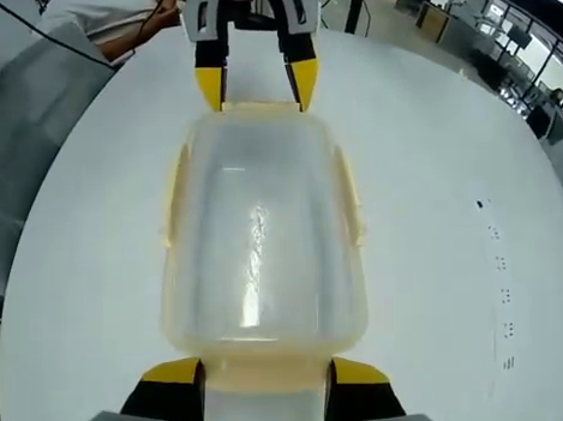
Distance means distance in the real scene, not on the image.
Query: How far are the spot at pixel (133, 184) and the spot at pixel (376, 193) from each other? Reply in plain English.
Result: approx 24.8 centimeters
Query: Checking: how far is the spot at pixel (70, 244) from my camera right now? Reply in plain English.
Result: Looks like 18.7 centimeters.
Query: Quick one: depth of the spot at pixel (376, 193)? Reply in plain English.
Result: Around 24.7 centimeters.
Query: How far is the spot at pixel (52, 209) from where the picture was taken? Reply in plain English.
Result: Around 20.3 centimeters.
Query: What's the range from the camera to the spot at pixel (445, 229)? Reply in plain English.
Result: Maybe 23.5 centimeters.
